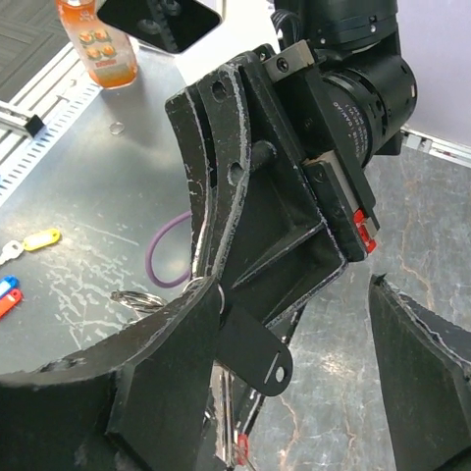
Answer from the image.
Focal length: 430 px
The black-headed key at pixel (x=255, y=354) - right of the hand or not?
No.
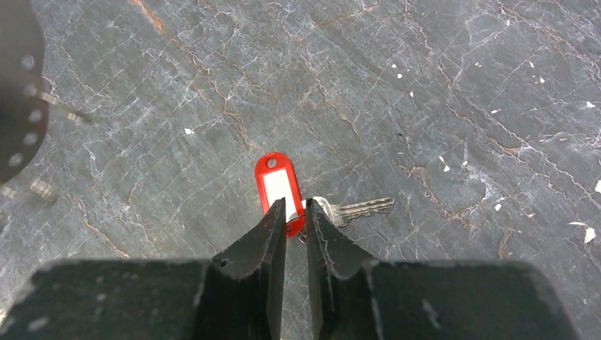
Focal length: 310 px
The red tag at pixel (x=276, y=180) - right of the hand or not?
No.
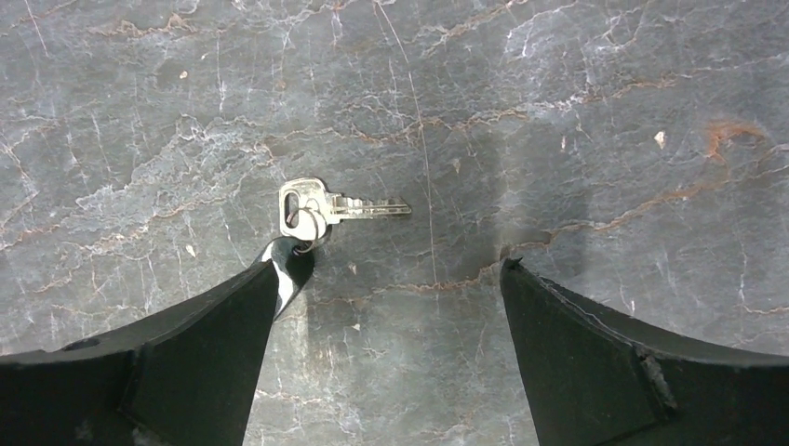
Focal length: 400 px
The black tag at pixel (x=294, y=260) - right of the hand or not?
No.
